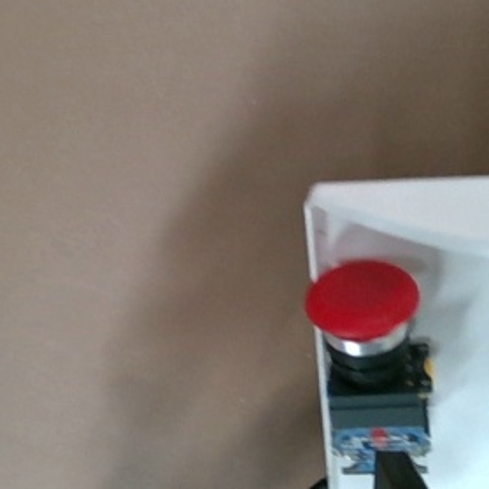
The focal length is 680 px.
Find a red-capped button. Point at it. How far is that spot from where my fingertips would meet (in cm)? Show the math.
Where the fingertips would meet: at (180, 467), depth ~ 16.4 cm
Red-capped button: at (358, 300), depth ~ 24.7 cm
Ahead = object depth - fingertip depth = 24.7 - 16.4 = 8.3 cm
Right of the fingertips ~ 5.9 cm
Down from the fingertips ~ -3.0 cm
Distance = sqrt(ahead**2 + right**2 + down**2) = sqrt(8.3**2 + 5.9**2 + (-3.0)**2) = 10.6 cm
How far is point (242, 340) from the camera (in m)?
0.451
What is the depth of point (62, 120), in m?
0.398
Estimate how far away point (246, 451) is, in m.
0.498
